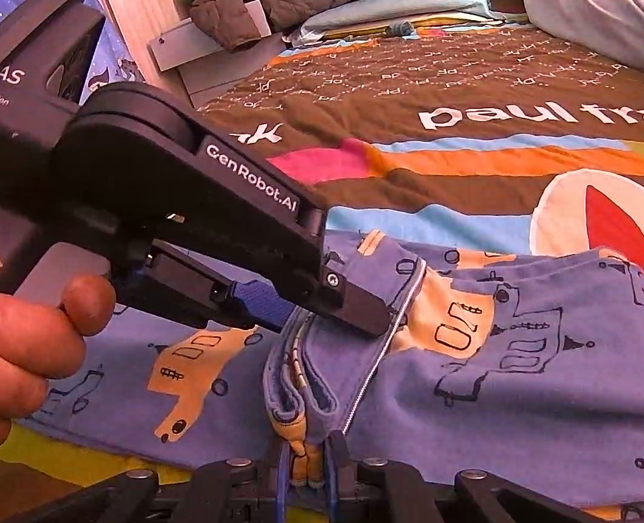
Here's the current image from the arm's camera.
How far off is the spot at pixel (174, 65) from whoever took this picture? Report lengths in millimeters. 1427 millimetres.
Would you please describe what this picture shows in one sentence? A hand holds a black gripper device over a folded piece of blue fabric with orange and black vehicle-like prints, lying on a colourful bedspread, with another black gripper's jaws at the bottom edge.
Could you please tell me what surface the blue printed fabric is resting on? A bed with a colourful cover
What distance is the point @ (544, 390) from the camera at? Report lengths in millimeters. 146 millimetres.
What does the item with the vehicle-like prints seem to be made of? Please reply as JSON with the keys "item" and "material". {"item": "printed item", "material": "soft fabric"}
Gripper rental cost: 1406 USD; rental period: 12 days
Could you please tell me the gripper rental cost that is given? 1406 USD
